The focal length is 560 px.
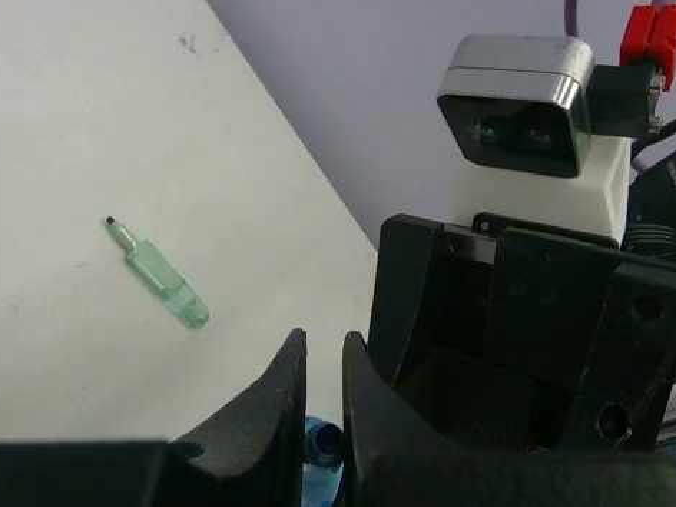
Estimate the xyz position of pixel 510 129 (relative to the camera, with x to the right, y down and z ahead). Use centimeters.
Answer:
(5.2, -3.7, 16.7)

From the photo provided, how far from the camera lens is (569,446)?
0.159 metres

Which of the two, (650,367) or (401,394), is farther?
(401,394)

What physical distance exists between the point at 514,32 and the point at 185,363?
1.711 feet

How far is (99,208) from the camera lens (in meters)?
0.454

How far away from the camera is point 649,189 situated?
226mm

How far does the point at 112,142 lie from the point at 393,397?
46.7cm

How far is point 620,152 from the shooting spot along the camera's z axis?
0.563ft

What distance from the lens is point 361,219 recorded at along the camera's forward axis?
0.813 m

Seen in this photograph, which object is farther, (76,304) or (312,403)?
(312,403)

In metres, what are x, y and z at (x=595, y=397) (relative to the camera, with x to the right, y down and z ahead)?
(0.074, 0.042, 0.157)

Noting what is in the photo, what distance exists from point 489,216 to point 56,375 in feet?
1.005

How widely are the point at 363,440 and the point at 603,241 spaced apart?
0.424ft

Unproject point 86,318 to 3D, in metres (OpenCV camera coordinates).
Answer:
(-0.179, 0.047, 0.400)

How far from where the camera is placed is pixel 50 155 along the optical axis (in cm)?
44.2

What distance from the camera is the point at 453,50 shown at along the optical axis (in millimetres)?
687

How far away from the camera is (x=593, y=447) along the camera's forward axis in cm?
15.5

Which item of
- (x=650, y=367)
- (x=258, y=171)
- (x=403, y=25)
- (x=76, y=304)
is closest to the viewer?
(x=650, y=367)

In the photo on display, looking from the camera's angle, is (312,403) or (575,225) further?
(312,403)

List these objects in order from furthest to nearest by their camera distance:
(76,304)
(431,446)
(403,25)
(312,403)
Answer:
(403,25) → (312,403) → (76,304) → (431,446)

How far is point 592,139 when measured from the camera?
172mm

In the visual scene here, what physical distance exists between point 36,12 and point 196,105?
168 millimetres

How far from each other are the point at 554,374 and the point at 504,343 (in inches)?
0.75
